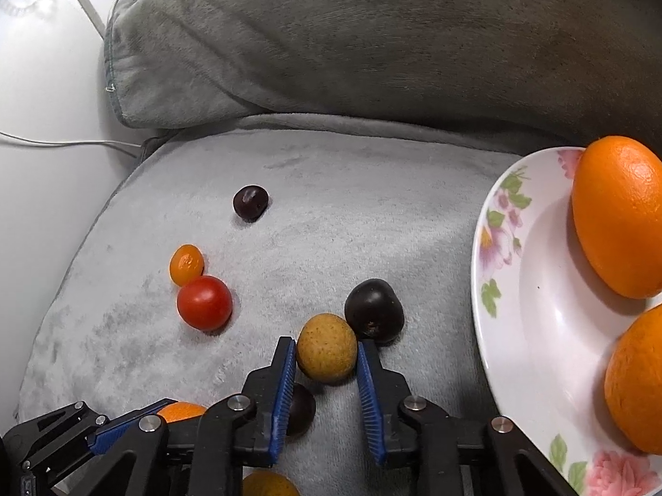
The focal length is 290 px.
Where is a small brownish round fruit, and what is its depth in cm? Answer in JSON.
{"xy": [326, 345], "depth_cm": 11.1}
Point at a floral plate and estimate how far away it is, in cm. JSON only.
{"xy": [549, 323], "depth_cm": 10.0}
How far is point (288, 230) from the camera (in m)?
0.18
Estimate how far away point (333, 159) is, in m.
0.20
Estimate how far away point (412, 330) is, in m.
0.13
